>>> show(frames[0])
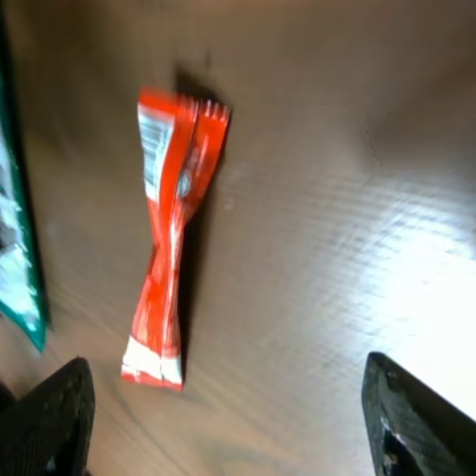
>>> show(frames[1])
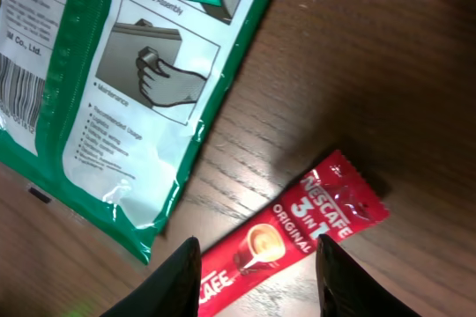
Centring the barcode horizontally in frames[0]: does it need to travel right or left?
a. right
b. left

a

